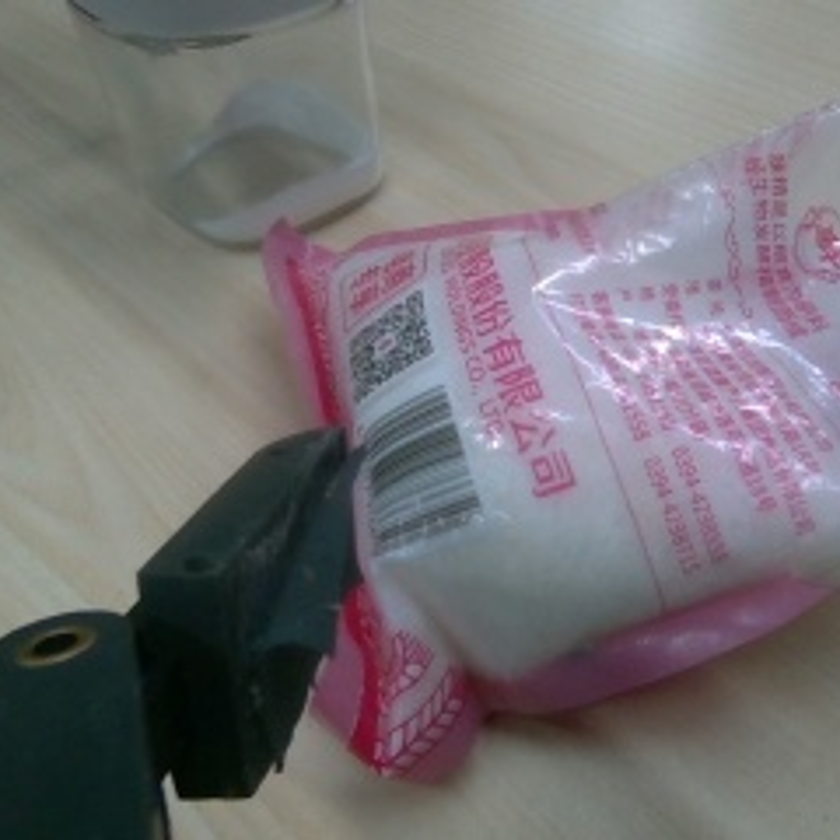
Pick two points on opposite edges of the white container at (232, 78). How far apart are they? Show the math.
Real size ≈ 8.1 cm
Edge pixels: (117, 122), (372, 122)
Apparent size = 372 - 117 = 255 px
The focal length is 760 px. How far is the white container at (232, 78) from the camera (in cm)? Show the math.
Depth = focal length · real size / apparent size = 760 · 8.1 / 255 = 24.1 cm
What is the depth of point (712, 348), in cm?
15.2
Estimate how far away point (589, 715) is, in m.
0.155
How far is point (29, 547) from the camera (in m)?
0.176
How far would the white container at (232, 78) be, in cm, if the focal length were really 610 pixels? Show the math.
Depth = focal length · real size / apparent size = 610 · 8.1 / 255 = 19.4 cm
